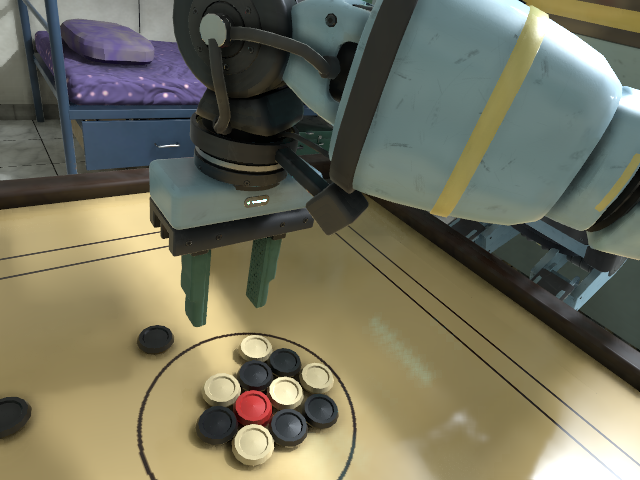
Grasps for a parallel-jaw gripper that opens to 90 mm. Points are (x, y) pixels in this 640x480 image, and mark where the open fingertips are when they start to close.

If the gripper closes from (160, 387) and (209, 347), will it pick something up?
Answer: No

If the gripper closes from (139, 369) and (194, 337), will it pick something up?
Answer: No

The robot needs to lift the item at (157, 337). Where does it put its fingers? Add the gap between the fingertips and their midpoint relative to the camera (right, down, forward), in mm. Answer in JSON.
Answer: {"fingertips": [[123, 345], [186, 339]], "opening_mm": 52, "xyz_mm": [-145, 91, 375]}

